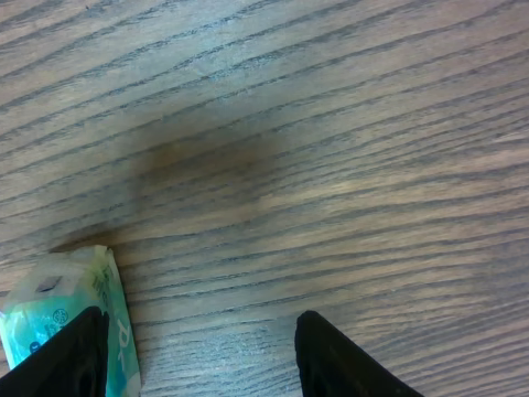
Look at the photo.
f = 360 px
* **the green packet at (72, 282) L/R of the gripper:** left
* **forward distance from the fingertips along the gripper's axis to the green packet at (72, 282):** 17 mm
